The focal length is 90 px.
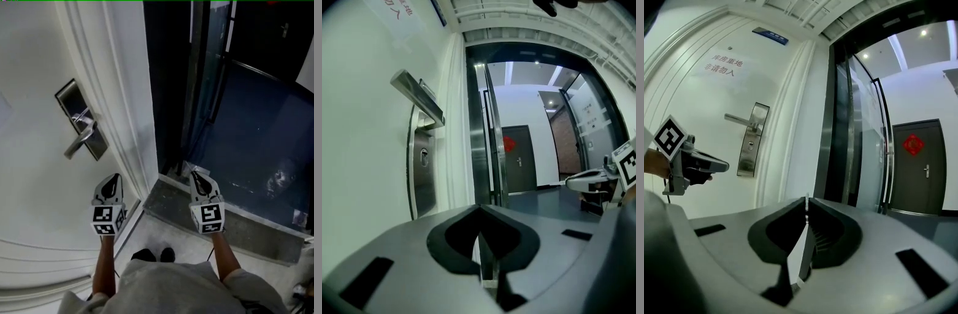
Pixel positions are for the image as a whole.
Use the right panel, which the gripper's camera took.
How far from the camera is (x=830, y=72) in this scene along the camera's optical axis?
1.873 feet

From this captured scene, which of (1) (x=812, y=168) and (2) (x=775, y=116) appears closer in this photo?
(2) (x=775, y=116)

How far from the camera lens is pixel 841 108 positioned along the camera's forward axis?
0.514m

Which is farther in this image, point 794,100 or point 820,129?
point 820,129

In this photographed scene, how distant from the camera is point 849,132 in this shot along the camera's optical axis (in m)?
0.417

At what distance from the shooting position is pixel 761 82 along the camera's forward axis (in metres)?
0.377

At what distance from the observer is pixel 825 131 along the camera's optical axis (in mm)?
501

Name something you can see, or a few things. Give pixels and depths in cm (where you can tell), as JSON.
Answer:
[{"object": "key", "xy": [806, 205]}, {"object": "lock plate", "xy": [751, 140], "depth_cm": 36.2}]

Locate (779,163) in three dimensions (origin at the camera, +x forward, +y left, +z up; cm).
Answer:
(38.4, 9.1, -2.7)

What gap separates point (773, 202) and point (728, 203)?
19.0cm

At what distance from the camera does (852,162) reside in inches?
15.23

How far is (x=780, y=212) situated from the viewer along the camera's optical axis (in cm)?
7.4

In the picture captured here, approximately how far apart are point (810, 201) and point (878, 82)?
169.4 cm

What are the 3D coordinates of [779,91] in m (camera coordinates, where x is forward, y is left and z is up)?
(0.424, 0.120, 0.347)

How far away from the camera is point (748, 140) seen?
1.167 feet

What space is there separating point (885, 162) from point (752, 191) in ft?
3.935

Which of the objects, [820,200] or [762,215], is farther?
[820,200]

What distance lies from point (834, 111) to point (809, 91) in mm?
194
